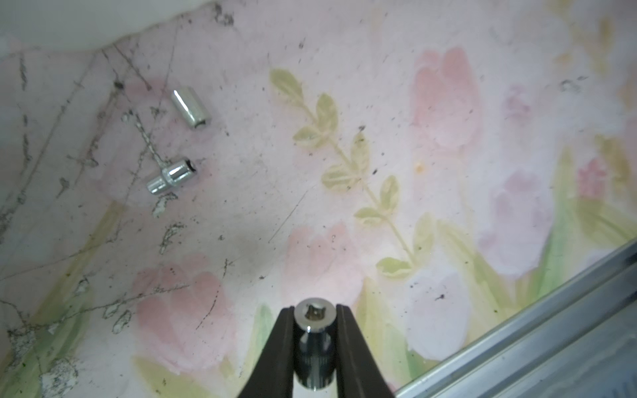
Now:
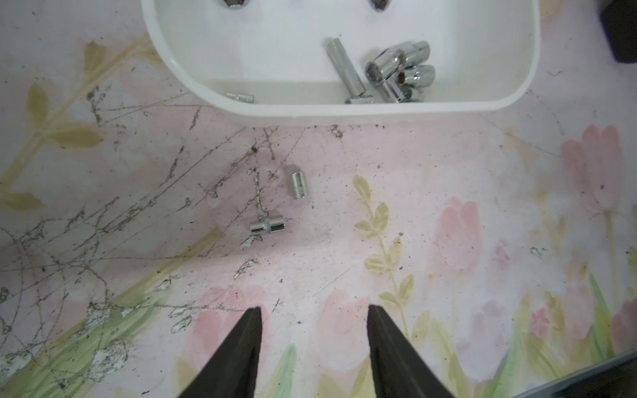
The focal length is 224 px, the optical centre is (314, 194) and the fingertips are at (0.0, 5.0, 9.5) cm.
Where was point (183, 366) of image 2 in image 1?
[144, 363]
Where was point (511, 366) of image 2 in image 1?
[559, 245]
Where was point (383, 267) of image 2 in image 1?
[350, 179]
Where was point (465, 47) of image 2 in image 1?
out of view
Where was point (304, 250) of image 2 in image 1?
[236, 192]
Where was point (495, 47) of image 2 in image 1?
out of view
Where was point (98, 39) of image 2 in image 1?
out of view
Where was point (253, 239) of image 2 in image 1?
[166, 200]
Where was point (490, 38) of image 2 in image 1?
out of view
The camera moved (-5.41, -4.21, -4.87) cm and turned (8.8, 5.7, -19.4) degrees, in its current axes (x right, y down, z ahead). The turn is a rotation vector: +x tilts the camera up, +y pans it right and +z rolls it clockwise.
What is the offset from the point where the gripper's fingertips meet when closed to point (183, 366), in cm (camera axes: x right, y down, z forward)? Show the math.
In image 1: (144, 363)
Lens distortion: small
Corrected for the turn = (144, 363) rotated by (-8.8, -5.7, 19.4) degrees = (13, 356)
Shift in x = 13 - 183 = -170 px
Pixels from centre = 13 - 314 = -301 px
Depth = (focal length * move right - pixels from centre * move ahead) / shift = (224 * (-5.41) - (-301) * (-4.87)) / (-170) = (-1211.84 - 1465.87) / (-170) = -2677.71 / (-170) = 15.8 cm
Right of the camera ≈ -9.3 cm
Down from the camera ≈ 11.5 cm
From the fingertips = (right, down, depth) - fingertips = (-9.3, 11.5, 15.8) - (0.0, 5.0, 9.5) = (-9.3, 6.5, 6.3) cm
If I closed now, would that point be between the fingertips? no
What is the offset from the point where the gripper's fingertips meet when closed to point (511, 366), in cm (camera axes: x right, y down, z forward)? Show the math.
In image 1: (559, 245)
Lens distortion: small, but non-square pixels can throw off triangulation
Depth by eye ≈ 23.0 cm
Right of the camera ≈ 20.3 cm
Down from the camera ≈ 16.7 cm
From the fingertips = (right, down, depth) - fingertips = (20.3, 16.7, 23.0) - (0.0, 5.0, 9.5) = (20.3, 11.7, 13.5) cm
If I closed now, would that point be between the fingertips? no
